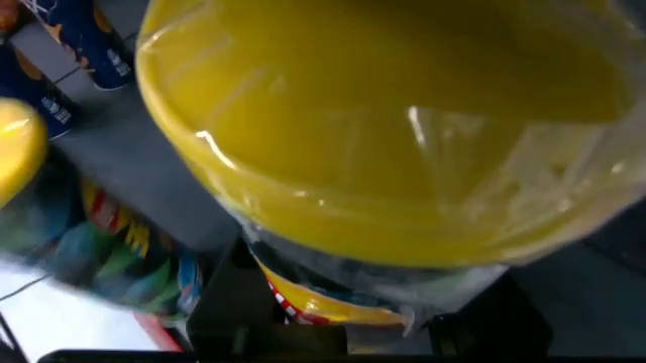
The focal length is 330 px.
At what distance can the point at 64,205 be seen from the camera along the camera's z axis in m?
0.147

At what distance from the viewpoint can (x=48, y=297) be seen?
0.361 m

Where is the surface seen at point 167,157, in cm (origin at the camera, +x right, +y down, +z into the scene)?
(-18.6, -3.0, 40.1)

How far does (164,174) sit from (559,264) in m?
0.413

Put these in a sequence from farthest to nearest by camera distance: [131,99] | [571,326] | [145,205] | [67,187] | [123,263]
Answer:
1. [131,99]
2. [145,205]
3. [571,326]
4. [123,263]
5. [67,187]

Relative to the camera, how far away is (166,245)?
0.227 metres

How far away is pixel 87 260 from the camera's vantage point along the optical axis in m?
0.166

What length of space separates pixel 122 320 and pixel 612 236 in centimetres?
45.4

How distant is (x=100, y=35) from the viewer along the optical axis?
412 mm

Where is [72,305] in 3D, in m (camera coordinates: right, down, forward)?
(-0.262, 0.129, 0.352)

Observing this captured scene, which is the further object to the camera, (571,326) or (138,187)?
(138,187)

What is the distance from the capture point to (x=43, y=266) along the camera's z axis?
153 millimetres

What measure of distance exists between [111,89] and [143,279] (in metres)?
0.377

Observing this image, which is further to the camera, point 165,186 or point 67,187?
point 165,186

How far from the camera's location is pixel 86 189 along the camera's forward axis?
0.526ft

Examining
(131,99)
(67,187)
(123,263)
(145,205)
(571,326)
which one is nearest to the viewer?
(67,187)

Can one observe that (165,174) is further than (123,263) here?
Yes

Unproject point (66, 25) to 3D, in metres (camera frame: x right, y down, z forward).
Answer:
(-0.293, -0.180, 0.382)

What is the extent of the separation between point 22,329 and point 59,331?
45 millimetres

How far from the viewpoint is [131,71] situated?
46.4 cm

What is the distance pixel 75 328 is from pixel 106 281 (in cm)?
22.1

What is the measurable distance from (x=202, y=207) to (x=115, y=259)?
180 millimetres

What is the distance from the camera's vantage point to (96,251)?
0.550 feet
